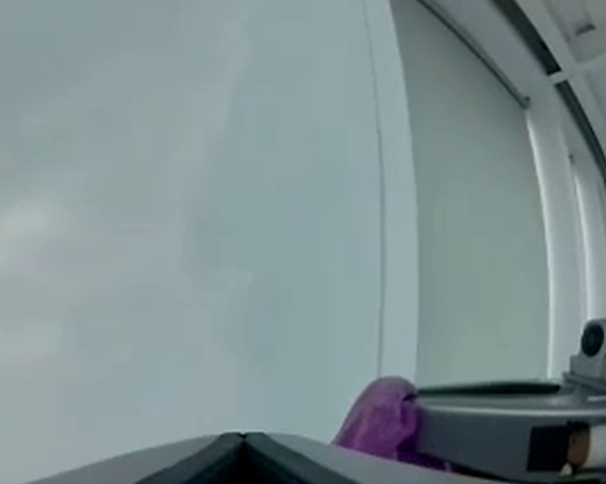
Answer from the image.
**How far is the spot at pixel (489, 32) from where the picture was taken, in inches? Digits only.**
62.9

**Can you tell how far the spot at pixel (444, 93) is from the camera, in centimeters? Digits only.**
124.5

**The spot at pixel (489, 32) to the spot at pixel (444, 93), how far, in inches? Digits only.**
30.9

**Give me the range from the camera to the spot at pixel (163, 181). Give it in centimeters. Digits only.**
34.8

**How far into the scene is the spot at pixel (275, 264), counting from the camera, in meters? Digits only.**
0.421

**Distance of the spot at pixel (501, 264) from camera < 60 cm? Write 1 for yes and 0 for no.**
0

